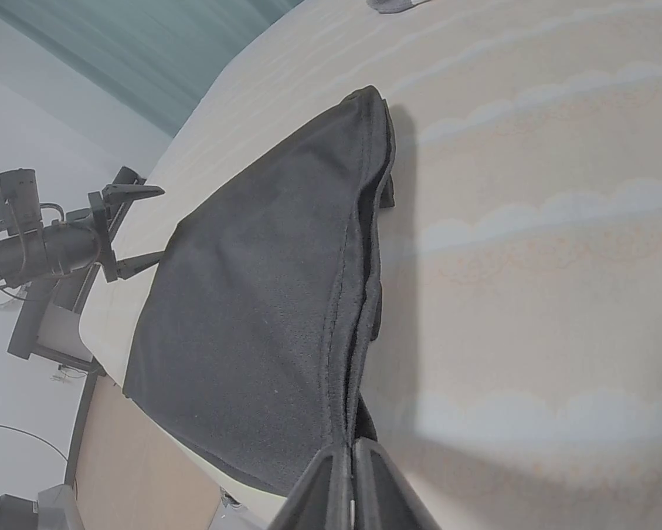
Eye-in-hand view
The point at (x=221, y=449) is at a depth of 140mm.
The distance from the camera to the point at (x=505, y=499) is 69mm.
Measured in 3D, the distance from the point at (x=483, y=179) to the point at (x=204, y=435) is 202mm.
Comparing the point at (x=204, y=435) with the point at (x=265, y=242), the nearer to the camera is the point at (x=204, y=435).
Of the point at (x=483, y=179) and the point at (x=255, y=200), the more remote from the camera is the point at (x=255, y=200).
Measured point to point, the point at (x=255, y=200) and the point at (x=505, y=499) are 228mm apart.
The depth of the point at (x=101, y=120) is 1954mm.
